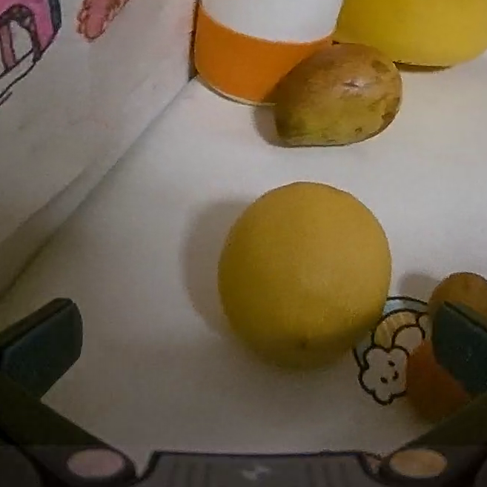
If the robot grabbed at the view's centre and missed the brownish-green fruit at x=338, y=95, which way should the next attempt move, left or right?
right

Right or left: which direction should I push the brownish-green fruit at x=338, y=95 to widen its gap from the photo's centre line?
right

